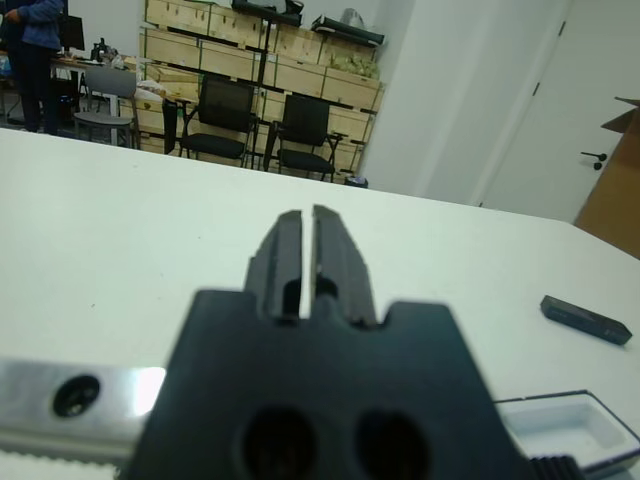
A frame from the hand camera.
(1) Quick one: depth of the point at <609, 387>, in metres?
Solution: 0.24 m
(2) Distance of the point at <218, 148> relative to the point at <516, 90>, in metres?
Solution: 2.42 m
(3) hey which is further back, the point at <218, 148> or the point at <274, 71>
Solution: The point at <274, 71>
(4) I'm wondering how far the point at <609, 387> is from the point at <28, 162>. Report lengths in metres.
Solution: 0.69 m
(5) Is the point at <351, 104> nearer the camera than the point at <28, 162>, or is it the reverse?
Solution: The point at <28, 162>
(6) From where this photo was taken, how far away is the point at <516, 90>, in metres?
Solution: 2.33 m
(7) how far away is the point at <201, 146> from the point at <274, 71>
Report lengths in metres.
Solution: 1.09 m
